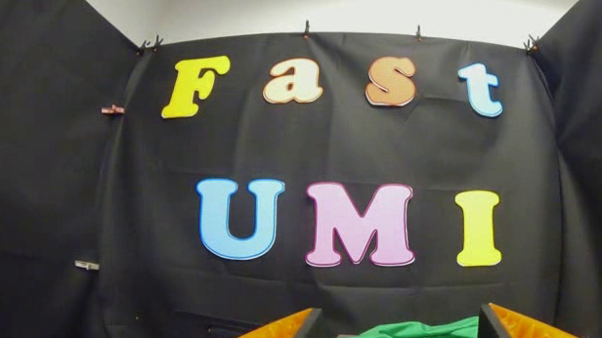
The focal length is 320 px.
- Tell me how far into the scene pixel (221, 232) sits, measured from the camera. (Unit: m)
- Roughly 1.033 m.
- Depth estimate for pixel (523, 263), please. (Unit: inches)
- It's about 32.3 in away.
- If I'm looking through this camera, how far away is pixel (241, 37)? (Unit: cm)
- 134.1 cm from the camera.
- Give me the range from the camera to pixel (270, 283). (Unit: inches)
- Maybe 37.6 in.
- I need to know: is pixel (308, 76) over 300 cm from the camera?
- No
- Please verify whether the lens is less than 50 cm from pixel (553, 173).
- No
